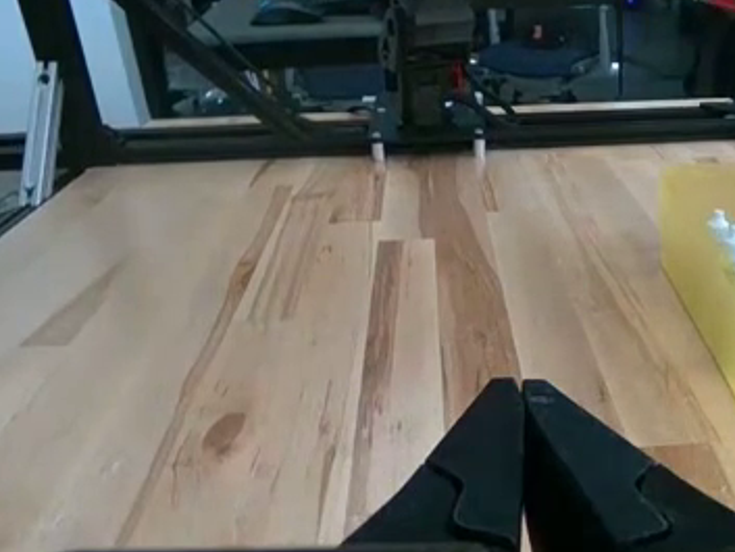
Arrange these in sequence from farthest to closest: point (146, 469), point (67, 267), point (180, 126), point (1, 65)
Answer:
point (1, 65) > point (180, 126) > point (67, 267) > point (146, 469)

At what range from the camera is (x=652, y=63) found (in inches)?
120.85

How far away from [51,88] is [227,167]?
0.187 meters

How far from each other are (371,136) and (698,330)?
0.421 metres

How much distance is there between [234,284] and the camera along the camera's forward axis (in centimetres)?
50.0

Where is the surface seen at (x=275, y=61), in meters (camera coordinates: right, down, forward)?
(-0.143, -0.345, 1.133)

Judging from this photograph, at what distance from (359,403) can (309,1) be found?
41.20 inches

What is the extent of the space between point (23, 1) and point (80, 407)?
1.690ft

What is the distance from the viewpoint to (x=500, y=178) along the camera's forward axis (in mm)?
655

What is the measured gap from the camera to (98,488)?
0.326 metres

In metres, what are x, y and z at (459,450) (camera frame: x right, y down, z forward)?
(0.011, 0.020, 0.077)

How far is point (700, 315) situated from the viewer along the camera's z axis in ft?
1.259

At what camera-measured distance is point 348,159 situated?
2.420ft

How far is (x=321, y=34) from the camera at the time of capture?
3.685 feet

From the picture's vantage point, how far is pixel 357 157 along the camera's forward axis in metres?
0.743

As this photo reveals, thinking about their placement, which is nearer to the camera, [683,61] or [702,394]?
[702,394]

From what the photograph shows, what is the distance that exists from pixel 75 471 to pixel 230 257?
0.761 feet

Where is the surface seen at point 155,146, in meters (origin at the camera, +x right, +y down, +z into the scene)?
(-0.227, -0.140, 0.780)

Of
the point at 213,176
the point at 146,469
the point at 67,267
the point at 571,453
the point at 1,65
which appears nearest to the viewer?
the point at 571,453

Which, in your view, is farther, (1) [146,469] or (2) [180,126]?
(2) [180,126]

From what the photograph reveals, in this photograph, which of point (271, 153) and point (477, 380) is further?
point (271, 153)

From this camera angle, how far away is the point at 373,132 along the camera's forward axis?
0.727 metres

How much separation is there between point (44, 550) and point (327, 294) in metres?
0.231
